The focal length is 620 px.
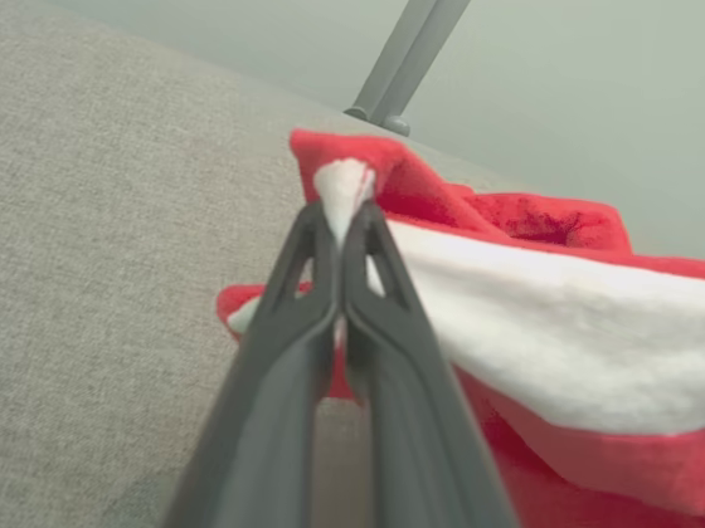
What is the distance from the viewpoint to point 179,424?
20.1 cm

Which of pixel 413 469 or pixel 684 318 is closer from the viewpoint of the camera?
pixel 413 469

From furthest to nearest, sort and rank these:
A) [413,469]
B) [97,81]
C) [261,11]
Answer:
1. [261,11]
2. [97,81]
3. [413,469]

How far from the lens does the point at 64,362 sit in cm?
19.6

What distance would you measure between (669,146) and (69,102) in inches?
33.26

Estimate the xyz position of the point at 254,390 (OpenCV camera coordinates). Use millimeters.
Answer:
(-11, 14, 70)

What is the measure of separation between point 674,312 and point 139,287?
176 millimetres

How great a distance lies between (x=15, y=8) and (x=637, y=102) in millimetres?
769

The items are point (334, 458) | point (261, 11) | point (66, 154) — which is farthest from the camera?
point (261, 11)

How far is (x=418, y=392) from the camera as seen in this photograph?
0.238 ft

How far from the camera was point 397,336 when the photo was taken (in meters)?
0.08

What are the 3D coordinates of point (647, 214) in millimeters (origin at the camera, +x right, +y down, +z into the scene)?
(455, -78, 969)

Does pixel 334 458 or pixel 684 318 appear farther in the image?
pixel 334 458

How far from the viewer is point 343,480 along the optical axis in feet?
0.70

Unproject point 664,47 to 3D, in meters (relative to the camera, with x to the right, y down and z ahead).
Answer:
(0.400, -0.279, 0.778)

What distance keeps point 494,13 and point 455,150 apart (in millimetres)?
193

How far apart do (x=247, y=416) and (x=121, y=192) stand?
21.7 centimetres

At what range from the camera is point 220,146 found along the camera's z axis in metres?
0.32

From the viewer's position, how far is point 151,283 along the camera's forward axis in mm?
233

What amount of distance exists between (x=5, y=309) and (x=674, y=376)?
19.1 centimetres

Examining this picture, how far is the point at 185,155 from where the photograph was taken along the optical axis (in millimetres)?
301

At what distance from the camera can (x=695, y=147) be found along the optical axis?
89.2 cm

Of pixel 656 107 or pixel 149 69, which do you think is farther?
pixel 656 107
